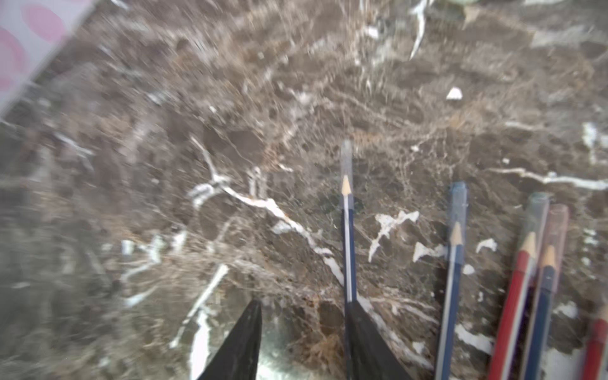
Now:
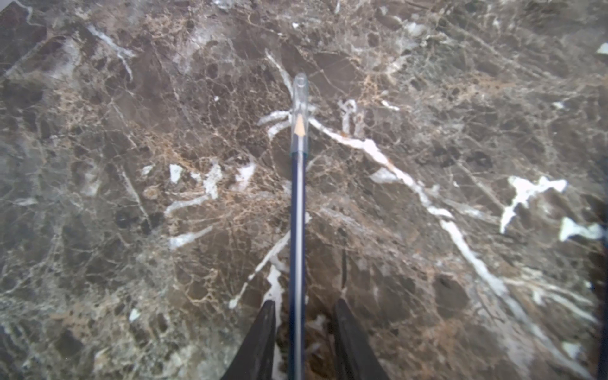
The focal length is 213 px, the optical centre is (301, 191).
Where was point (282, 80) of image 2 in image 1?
[204, 158]
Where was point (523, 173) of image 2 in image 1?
[386, 210]
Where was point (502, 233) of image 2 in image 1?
[369, 261]
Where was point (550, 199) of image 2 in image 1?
[406, 229]
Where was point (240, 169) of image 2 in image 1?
[175, 237]
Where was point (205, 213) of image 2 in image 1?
[151, 276]
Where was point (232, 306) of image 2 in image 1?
[172, 346]
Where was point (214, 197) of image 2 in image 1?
[157, 262]
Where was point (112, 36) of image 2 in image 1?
[75, 140]
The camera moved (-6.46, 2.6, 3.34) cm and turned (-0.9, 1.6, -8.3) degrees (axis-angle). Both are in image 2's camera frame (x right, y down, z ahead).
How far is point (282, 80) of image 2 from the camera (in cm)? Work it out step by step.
In image 1: (204, 158)
Lens distortion: small, but non-square pixels can throw off triangulation
Estimated depth: about 13.1 cm
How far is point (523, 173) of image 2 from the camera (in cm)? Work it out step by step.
In image 1: (386, 210)
Lens distortion: small
Without the rotation = (386, 210) rotated by (0.9, -1.6, 8.3) degrees = (376, 218)
Disparity in x = 376 - 523 = -147 px
Pixels from centre = 376 - 301 = 75 px
Depth = (focal length * move right - pixels from centre * move ahead) / disparity = (213 * (-6.46) - 75 * 3.34) / (-147) = (-1375.98 - 250.5) / (-147) = -1626.48 / (-147) = 11.1 cm
